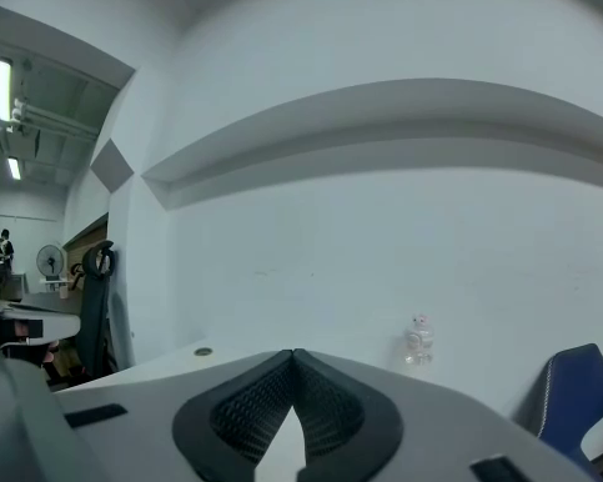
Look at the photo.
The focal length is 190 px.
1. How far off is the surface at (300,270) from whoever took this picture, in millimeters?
532 mm
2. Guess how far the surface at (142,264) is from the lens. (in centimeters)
70.1 cm
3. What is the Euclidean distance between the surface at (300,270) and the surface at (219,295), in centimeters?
34.2 cm
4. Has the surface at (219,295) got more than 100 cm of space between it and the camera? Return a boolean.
false
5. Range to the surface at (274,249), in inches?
22.4 in
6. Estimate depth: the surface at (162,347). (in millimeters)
719 mm
